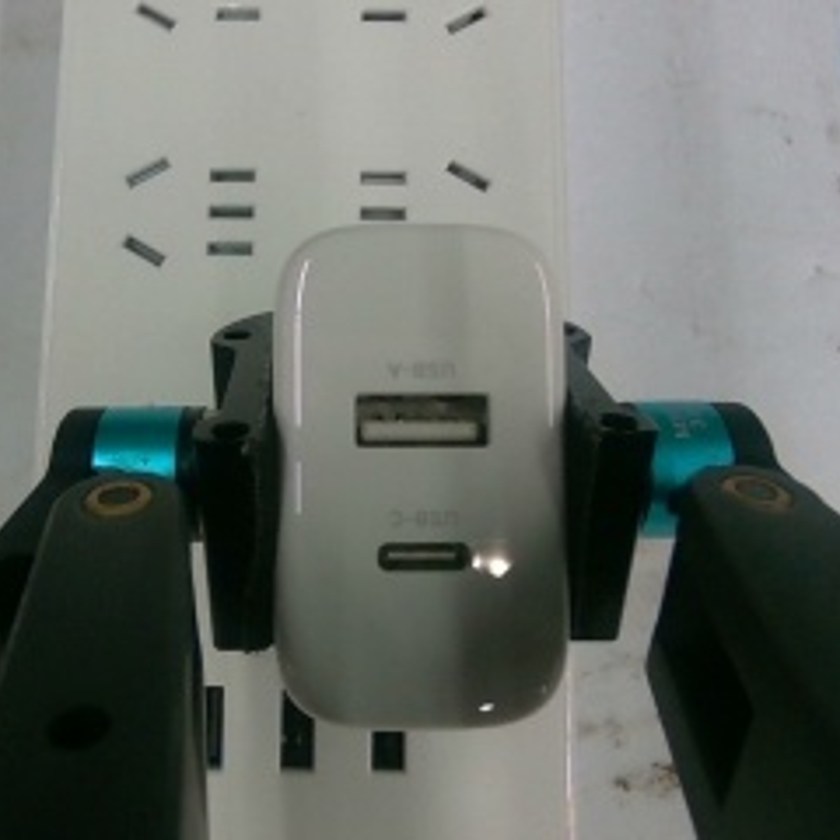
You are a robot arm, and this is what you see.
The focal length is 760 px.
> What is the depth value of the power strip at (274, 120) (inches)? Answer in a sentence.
The camera is separated from the power strip at (274, 120) by 5.1 inches.
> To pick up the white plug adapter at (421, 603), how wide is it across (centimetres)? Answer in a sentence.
The width across the white plug adapter at (421, 603) works out to 3.2 centimetres.
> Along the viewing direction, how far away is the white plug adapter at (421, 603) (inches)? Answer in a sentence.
In this image, the depth of the white plug adapter at (421, 603) is roughly 3.3 inches.
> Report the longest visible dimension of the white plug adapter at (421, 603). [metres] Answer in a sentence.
In real life, the white plug adapter at (421, 603) is about 0.058 metres long.
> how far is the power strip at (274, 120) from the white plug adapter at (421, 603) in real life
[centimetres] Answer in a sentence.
The distance of the white plug adapter at (421, 603) from the power strip at (274, 120) is about 8.6 centimetres.
